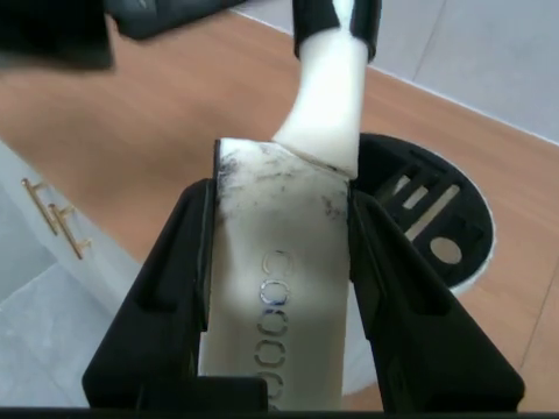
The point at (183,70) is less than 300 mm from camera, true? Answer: No.
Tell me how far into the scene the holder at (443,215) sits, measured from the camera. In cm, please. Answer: ~24.9 cm.
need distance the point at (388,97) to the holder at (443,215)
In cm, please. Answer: ~51.2 cm.
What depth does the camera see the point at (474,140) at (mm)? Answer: ~635 mm.
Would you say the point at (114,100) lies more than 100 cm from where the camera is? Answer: No.
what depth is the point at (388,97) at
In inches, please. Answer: ~27.8 in.
